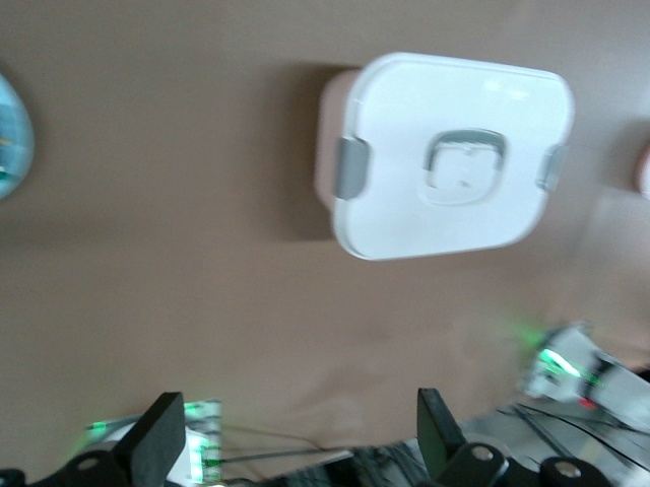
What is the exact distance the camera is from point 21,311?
50.2 centimetres

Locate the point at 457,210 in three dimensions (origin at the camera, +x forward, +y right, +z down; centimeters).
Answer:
(51.4, 16.9, -4.9)

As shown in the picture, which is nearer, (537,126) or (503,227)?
(537,126)

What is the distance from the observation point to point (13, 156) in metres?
0.420

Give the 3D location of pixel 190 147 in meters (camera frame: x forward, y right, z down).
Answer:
(0.499, -0.175, -0.128)

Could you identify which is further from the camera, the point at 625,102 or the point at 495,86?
the point at 625,102

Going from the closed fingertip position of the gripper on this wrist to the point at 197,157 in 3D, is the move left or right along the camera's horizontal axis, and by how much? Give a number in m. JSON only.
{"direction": "left", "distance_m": 0.159}

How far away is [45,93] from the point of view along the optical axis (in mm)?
419

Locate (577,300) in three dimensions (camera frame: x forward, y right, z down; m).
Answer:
(1.028, 0.656, 0.140)

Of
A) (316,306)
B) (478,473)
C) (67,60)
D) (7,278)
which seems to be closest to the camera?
(478,473)

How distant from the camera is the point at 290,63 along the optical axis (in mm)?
504

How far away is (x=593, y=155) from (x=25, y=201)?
97.7 cm

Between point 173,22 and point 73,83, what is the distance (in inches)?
5.02

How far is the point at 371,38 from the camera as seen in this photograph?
0.530 meters

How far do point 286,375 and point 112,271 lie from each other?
36.2 cm

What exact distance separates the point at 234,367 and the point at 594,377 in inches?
33.42

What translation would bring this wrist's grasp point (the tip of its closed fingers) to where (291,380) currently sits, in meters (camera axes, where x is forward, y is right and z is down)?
(0.581, -0.058, 0.191)

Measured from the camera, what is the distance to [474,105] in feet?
1.496

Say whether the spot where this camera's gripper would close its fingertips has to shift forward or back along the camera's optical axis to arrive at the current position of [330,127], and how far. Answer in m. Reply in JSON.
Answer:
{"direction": "forward", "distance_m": 0.322}

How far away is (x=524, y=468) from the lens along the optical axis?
0.350ft

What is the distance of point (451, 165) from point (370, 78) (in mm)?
152

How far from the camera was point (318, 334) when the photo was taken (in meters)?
0.721

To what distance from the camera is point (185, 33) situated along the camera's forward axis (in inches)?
17.53

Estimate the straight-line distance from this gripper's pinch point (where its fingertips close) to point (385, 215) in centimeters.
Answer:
33.5

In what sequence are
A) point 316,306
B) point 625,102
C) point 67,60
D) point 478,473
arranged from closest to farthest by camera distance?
1. point 478,473
2. point 67,60
3. point 316,306
4. point 625,102

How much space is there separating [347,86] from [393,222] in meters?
0.166

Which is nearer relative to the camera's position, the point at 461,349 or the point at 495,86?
the point at 495,86
